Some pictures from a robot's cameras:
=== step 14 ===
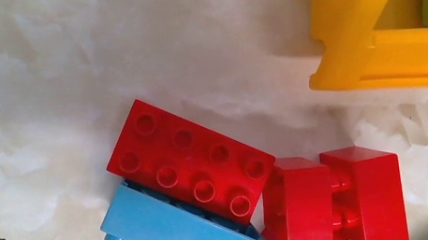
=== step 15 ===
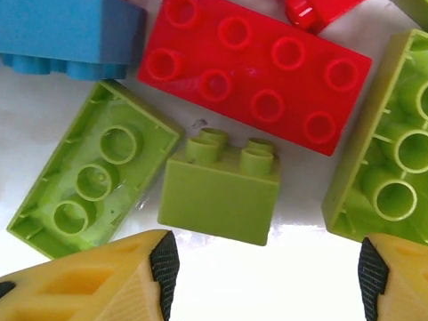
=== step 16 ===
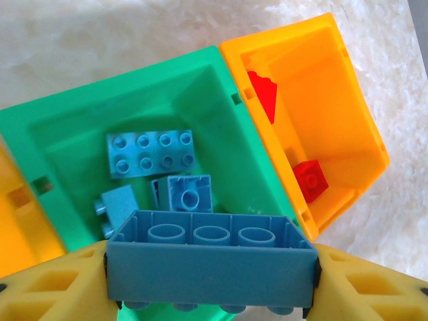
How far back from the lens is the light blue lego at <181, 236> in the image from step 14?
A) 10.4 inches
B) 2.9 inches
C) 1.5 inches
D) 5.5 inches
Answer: D) 5.5 inches
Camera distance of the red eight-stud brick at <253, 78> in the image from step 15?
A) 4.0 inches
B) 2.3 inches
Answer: A) 4.0 inches
